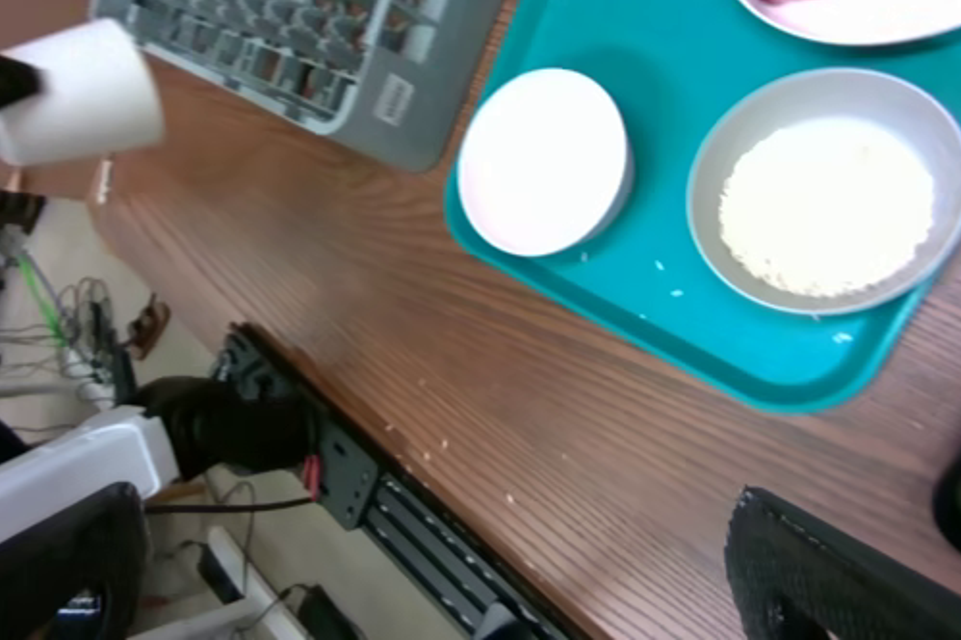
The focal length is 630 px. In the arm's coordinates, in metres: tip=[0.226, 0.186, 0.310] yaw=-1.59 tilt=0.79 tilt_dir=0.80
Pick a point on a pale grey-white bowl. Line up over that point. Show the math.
Pale grey-white bowl: at (859, 93)
Spot straight below the gripper: (768, 391)
Offset right in the picture: about 0.050 m
Offset up in the picture: about 0.150 m
Picture right, in the arm's axes = (cos(yaw), sin(yaw)) = (cos(-1.59), sin(-1.59)) = (-0.019, -1.000)
Picture up, in the arm's axes = (-sin(yaw), cos(yaw)) = (1.000, -0.019)
Move = offset right * picture right + offset up * picture up = 0.050 * (-0.019, -1.000) + 0.150 * (1.000, -0.019) = (0.149, -0.053) m
New position = tip + move = (0.226, 0.186) + (0.149, -0.053) = (0.375, 0.133) m
Distance to move = sqrt(0.149^2 + (-0.053)^2) = 0.158 m
Lined up before the move (within 0.02 m)? 0.158 >= 0.02, so no
